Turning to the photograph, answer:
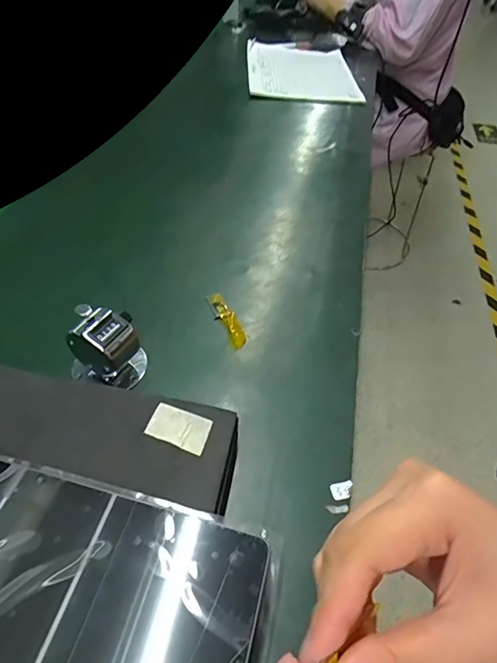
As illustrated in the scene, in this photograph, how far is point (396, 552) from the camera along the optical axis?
0.156 meters

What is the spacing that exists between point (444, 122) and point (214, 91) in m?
0.612

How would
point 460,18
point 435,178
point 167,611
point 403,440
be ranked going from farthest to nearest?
point 435,178, point 403,440, point 460,18, point 167,611

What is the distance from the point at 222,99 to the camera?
3.721 feet

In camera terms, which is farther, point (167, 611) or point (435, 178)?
point (435, 178)

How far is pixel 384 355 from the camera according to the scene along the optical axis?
1.261m

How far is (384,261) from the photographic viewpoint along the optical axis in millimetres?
1667

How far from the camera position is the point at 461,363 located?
128.4 centimetres

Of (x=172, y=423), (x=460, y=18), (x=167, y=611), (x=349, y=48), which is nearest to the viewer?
(x=167, y=611)

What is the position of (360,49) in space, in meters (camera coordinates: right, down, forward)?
(0.251, -0.635, 0.954)

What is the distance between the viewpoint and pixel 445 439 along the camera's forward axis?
1109 millimetres

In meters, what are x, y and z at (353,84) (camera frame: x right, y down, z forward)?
(0.193, -0.456, 0.780)

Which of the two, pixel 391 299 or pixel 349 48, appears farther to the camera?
pixel 391 299

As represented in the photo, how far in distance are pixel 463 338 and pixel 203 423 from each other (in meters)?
1.305

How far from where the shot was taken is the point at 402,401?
3.848 ft

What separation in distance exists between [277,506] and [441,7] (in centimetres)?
103.4

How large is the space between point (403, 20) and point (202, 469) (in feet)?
3.456

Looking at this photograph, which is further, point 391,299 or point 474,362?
point 391,299

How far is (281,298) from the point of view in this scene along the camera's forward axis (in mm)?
388

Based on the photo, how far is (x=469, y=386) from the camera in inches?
48.36

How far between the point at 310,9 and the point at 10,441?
1218 mm

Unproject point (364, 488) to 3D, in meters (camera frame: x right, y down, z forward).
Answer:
(0.270, 0.365, 0.984)

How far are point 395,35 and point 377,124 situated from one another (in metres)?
0.223
